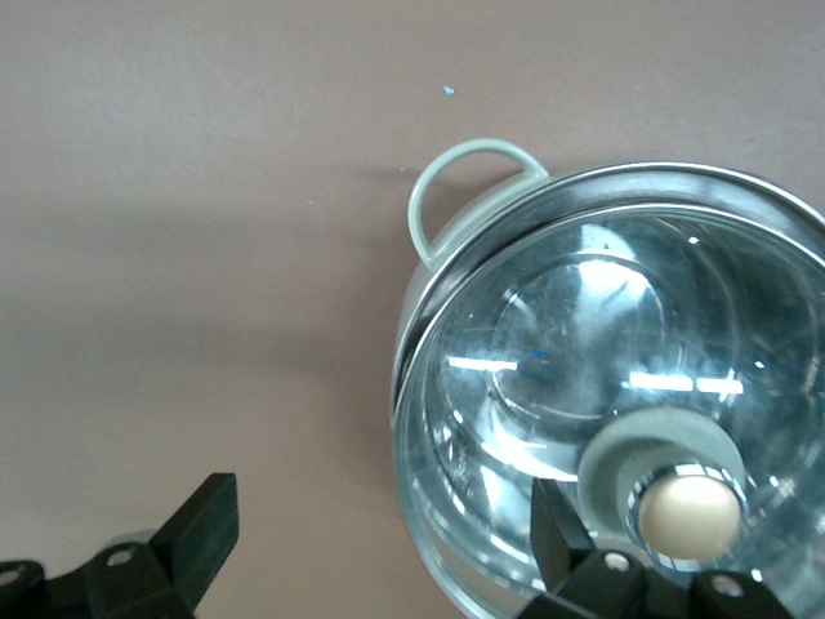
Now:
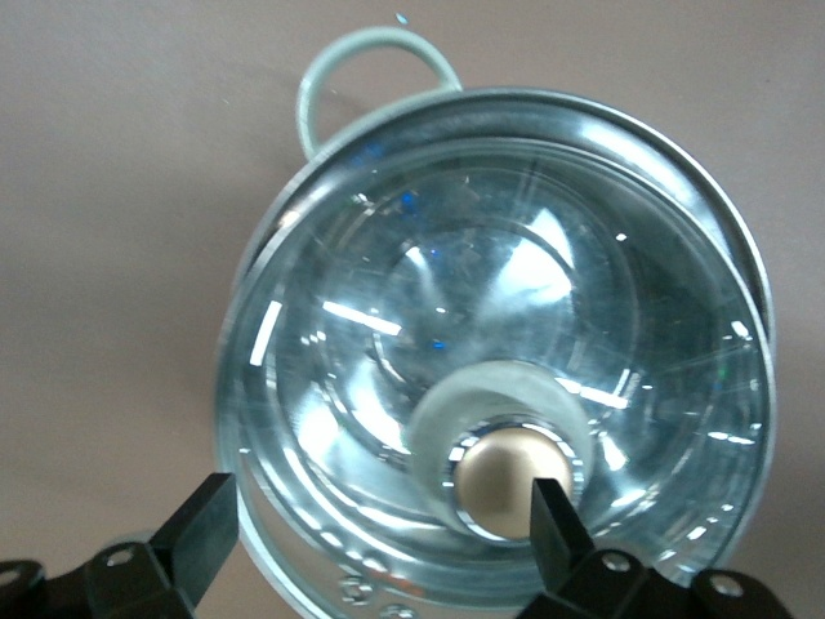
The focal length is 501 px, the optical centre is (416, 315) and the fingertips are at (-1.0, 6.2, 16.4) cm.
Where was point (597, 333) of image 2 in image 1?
[695, 329]
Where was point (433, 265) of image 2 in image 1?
[533, 306]
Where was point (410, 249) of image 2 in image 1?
[511, 298]
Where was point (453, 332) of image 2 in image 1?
[562, 360]
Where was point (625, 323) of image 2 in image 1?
[721, 316]
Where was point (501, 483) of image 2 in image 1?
[685, 524]
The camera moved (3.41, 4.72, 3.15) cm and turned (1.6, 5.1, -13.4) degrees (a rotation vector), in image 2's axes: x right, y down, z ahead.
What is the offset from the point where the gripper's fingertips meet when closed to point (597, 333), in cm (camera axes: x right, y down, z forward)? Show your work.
Match in image 1: (695, 329)
Lens distortion: small
With the camera's turn undone = (695, 329) rotated by (-1.6, -5.1, 13.4) degrees = (628, 399)
Shift in y = 399 - 333 = 66 px
Pixels from centre = 399 - 315 = 84 px
Depth = (focal length × move down - pixels from centre × move ahead) / shift = (501 × 4.72 - 84 × 3.15) / 66 = (2364.72 - 264.6) / 66 = 2100.12 / 66 = 31.8 cm
Right of the camera = (x - centre x) × depth / focal length = (597 - 416) × 31.8 / 501 = 11.5 cm
Down from the camera = (y - centre y) × depth / focal length = (333 - 315) × 31.8 / 501 = 1.1 cm
From the fingertips = (right, down, depth) - fingertips = (11.5, 1.1, 31.8) - (-1.0, 6.2, 16.4) = (12.5, -5.1, 15.4) cm
Between the fingers? no
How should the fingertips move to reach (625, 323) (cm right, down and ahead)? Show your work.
Match in image 1: (721, 316)
Lens distortion: small
With the camera's turn undone = (721, 316) rotated by (-1.6, -5.1, 13.4) degrees = (654, 392)
Shift in y = 392 - 323 = 69 px
Pixels from centre = 392 - 315 = 77 px
Depth = (focal length × move down - pixels from centre × move ahead) / shift = (501 × 4.72 - 77 × 3.15) / 69 = (2364.72 - 242.55) / 69 = 2122.17 / 69 = 30.8 cm
Right of the camera = (x - centre x) × depth / focal length = (625 - 416) × 30.8 / 501 = 12.8 cm
Down from the camera = (y - centre y) × depth / focal length = (323 - 315) × 30.8 / 501 = 0.5 cm
From the fingertips = (right, down, depth) - fingertips = (12.8, 0.5, 30.8) - (-1.0, 6.2, 16.4) = (13.8, -5.7, 14.4) cm
Between the fingers? no
